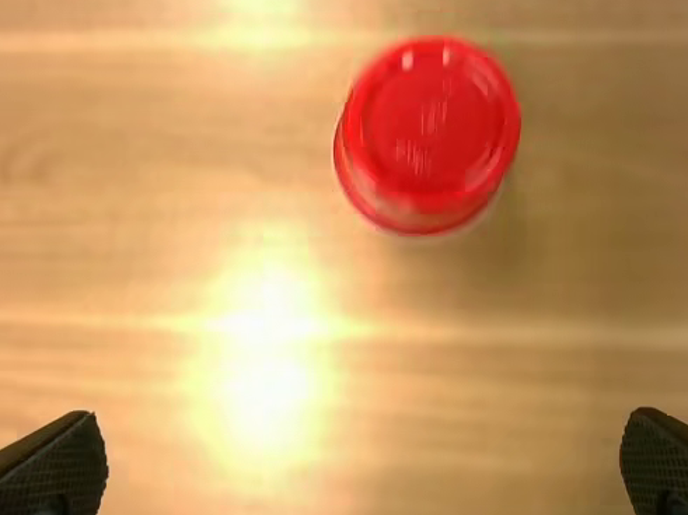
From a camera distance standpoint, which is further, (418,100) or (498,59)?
(498,59)

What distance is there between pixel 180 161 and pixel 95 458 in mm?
255

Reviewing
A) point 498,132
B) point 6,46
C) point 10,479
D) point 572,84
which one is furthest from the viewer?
point 6,46

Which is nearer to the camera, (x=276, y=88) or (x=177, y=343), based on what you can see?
(x=276, y=88)

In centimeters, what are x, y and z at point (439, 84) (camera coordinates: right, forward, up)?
(3.3, 18.9, 6.0)

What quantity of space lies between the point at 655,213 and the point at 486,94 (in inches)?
6.45

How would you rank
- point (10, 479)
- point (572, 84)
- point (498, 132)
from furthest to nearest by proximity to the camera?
point (572, 84) → point (498, 132) → point (10, 479)

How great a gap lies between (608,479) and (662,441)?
28.5cm

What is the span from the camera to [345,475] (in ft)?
1.067

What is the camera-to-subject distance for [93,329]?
330mm

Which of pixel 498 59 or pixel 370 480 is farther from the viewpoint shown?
pixel 370 480

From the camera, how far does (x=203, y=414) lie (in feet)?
1.079

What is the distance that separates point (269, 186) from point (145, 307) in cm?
10.3

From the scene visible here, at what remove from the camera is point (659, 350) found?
30.1 cm

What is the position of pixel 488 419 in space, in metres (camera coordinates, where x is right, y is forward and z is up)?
(0.083, 0.314, -0.093)

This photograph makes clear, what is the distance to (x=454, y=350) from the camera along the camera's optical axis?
1.022ft

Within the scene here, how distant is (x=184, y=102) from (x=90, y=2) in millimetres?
77

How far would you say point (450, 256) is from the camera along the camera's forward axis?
30.6cm

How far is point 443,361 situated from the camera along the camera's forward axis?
313 mm

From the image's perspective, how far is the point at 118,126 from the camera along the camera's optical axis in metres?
0.315

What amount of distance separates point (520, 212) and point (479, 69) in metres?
0.130

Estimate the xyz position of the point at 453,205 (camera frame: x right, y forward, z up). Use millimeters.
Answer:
(39, 195, 19)

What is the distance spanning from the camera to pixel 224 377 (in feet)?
1.067
